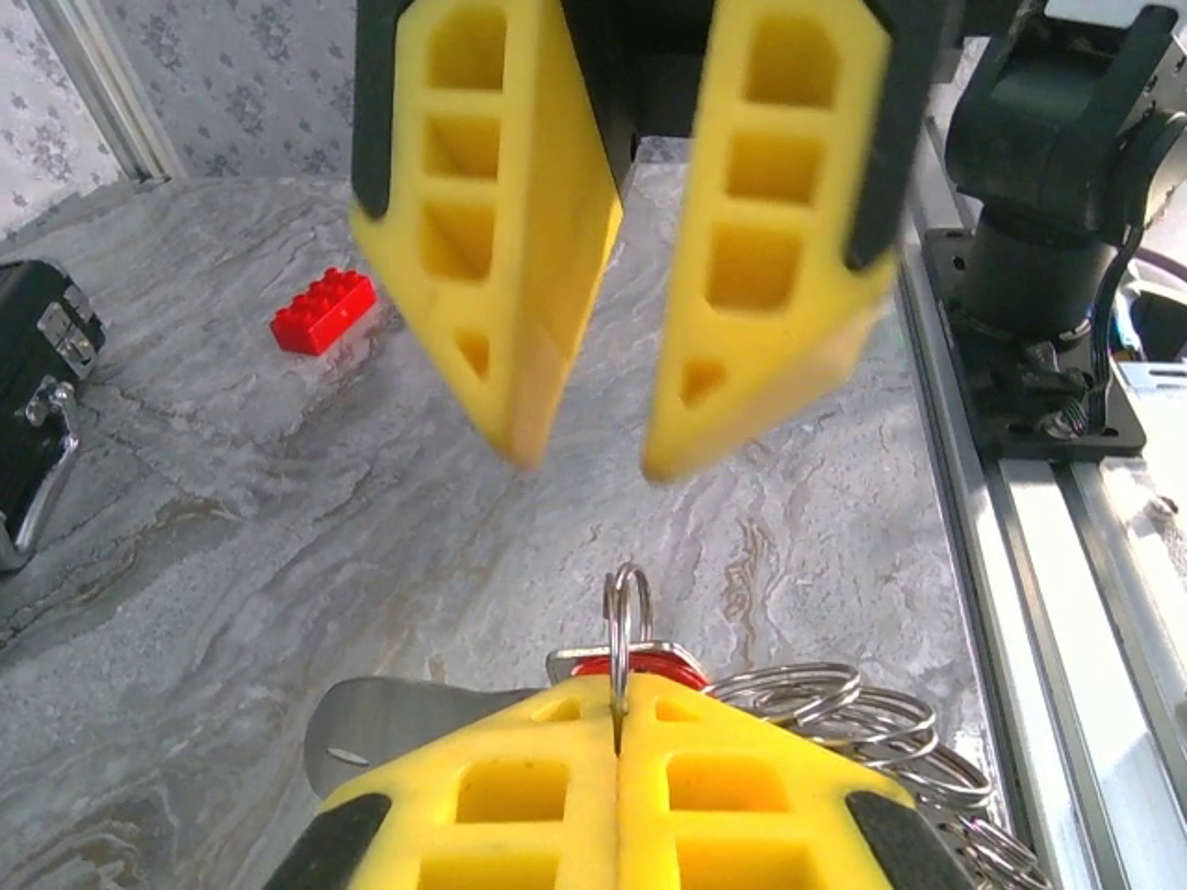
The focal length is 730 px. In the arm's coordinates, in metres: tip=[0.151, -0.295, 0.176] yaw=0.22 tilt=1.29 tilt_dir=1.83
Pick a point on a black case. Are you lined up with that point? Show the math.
Black case: pixel (51, 329)
Where the gripper would land if it went straight down: below the picture
Error right in the picture ≈ -0.328 m
Error up in the picture ≈ 0.294 m
Picture right, in the arm's axes = (cos(yaw), sin(yaw)) = (cos(0.22), sin(0.22)) = (0.976, 0.218)
Picture up, in the arm's axes = (-sin(yaw), cos(yaw)) = (-0.218, 0.976)
Move = error right * picture right + error up * picture up = -0.328 * (0.976, 0.218) + 0.294 * (-0.218, 0.976) = (-0.384, 0.215) m
Goal = tip + move = (0.151, -0.295) + (-0.384, 0.215) = (-0.233, -0.080) m
Length of the move = sqrt((-0.384)^2 + 0.215^2) = 0.440 m
Lined up (within 0.02 m)? 0.440 >= 0.02, so no
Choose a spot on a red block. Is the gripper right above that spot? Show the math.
Red block: pixel (336, 301)
Where the gripper would land if it went straight down: below the picture
Error right in the picture ≈ -0.188 m
Error up in the picture ≈ 0.350 m
Picture right, in the arm's axes = (cos(yaw), sin(yaw)) = (cos(0.22), sin(0.22)) = (0.976, 0.218)
Picture up, in the arm's axes = (-sin(yaw), cos(yaw)) = (-0.218, 0.976)
Move = error right * picture right + error up * picture up = -0.188 * (0.976, 0.218) + 0.350 * (-0.218, 0.976) = (-0.260, 0.301) m
Goal = tip + move = (0.151, -0.295) + (-0.260, 0.301) = (-0.109, 0.006) m
Length of the move = sqrt((-0.260)^2 + 0.301^2) = 0.398 m
Lined up (within 0.02 m)? 0.398 >= 0.02, so no
